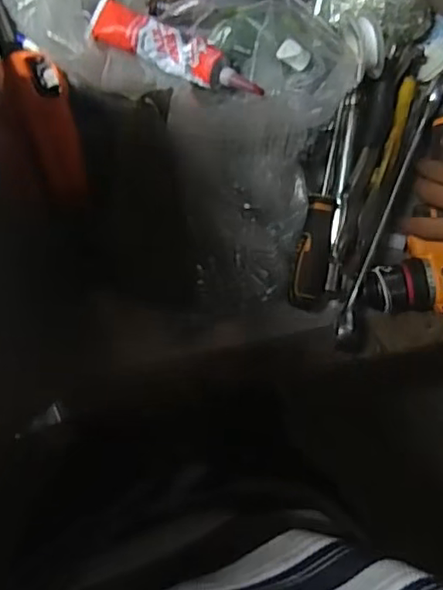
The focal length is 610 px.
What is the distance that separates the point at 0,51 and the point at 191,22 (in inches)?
6.70

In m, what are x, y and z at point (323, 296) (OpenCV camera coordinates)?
(0.102, 0.000, 0.588)

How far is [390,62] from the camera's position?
21.99 inches

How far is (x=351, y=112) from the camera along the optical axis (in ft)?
1.912

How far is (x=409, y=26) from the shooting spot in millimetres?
564

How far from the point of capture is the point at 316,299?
1.896ft

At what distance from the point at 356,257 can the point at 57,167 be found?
292 mm

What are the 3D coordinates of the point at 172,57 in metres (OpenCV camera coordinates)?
(-0.042, -0.217, 0.561)

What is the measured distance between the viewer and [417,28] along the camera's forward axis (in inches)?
22.44

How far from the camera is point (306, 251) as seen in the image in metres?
0.566

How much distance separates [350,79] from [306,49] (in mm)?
51

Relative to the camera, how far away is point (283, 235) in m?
0.573

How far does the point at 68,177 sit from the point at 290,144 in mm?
210

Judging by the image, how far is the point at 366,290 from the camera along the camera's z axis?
1.878 ft

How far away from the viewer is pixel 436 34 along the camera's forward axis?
591 millimetres

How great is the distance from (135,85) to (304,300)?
254mm

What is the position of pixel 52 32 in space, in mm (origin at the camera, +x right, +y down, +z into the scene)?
(-144, -231, 552)
